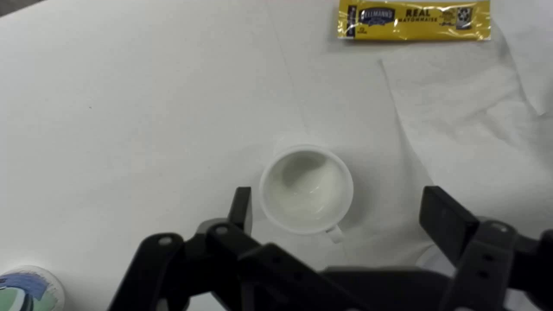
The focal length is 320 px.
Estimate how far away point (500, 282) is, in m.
0.082
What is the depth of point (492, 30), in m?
0.229
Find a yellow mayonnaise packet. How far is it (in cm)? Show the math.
Location: (371, 20)
Edge pixels: (338, 19), (490, 20)
Apparent span = sqrt((490 - 338)^2 + (20 - 19)^2) = 152 px
True span ≈ 10.9 cm
Distance from the camera = focal length * true span / apparent span = 320 * 10.9 / 152 = 22.9 cm
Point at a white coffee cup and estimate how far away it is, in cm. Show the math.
Location: (306, 185)
Edge pixels: (261, 179), (351, 200)
Apparent span = sqrt((351 - 261)^2 + (200 - 179)^2) = 92 px
True span ≈ 7.2 cm
Distance from the camera = focal length * true span / apparent span = 320 * 7.2 / 92 = 25.0 cm
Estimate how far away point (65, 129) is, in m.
0.254
